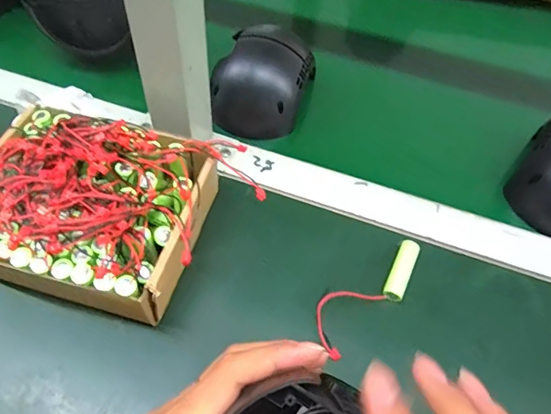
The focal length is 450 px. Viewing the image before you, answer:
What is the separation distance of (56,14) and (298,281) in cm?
36.1

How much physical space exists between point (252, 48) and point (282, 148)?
0.407 feet

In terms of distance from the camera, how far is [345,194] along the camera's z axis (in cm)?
40.4

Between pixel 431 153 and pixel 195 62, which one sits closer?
pixel 195 62

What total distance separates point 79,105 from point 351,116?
11.52 inches

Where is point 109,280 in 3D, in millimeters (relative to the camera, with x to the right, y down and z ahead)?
(-107, 47, 282)

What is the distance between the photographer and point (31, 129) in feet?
1.166

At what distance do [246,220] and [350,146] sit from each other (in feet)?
0.661

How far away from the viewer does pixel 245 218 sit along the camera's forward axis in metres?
0.382

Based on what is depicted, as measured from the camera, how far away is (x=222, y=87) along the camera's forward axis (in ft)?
1.405

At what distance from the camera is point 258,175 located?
409 millimetres

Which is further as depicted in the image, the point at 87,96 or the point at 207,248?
the point at 87,96

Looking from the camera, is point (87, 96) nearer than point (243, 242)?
No

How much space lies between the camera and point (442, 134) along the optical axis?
20.38 inches

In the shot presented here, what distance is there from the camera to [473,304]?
1.154 feet

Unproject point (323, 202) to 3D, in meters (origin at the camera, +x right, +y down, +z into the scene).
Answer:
(0.042, -0.004, 0.397)

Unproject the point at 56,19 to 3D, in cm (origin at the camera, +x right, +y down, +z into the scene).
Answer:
(-22.3, -19.0, 44.6)

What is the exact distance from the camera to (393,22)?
25.81 inches

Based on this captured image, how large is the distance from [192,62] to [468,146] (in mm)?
331

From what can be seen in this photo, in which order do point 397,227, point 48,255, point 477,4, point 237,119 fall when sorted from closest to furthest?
point 48,255 < point 397,227 < point 237,119 < point 477,4

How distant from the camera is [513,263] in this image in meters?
0.374

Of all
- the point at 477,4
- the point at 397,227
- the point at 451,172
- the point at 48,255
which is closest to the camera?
the point at 48,255

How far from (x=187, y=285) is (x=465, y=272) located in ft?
0.723
